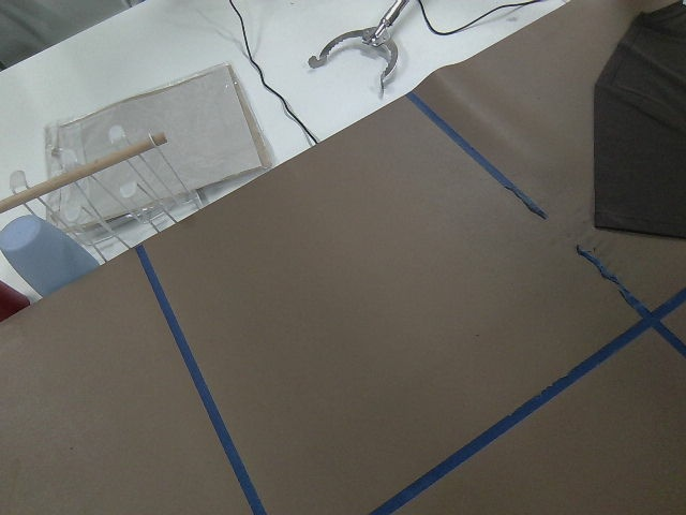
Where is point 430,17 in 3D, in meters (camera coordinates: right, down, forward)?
(0.158, -0.440, 0.904)

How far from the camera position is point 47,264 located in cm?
59.6

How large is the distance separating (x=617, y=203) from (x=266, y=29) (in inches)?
28.20

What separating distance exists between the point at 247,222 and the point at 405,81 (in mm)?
405

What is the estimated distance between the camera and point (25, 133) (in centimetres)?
90.3

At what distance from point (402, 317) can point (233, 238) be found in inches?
8.89

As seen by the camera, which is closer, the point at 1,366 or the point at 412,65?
the point at 1,366

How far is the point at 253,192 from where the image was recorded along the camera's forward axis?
0.63m

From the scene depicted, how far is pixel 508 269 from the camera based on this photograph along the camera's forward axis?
524 mm

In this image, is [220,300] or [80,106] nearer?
[220,300]

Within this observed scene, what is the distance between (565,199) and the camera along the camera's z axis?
55.6 centimetres

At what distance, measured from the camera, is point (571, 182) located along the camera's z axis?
0.56 meters

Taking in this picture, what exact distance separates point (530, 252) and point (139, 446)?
17.49 inches

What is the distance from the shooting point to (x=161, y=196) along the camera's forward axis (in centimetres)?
75.7

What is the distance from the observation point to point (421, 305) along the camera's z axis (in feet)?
1.71

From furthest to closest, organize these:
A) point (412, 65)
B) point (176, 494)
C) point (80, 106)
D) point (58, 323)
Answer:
1. point (80, 106)
2. point (412, 65)
3. point (58, 323)
4. point (176, 494)

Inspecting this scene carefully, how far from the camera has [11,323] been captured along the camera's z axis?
584mm

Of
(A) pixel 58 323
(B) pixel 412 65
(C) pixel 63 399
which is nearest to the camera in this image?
(C) pixel 63 399

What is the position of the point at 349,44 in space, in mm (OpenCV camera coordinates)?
(12, -389, 897)

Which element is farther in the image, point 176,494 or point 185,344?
point 185,344

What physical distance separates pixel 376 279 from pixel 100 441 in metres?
0.33

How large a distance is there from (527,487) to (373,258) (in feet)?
0.88

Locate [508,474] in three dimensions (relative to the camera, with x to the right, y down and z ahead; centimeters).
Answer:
(14.2, 18.5, 43.0)
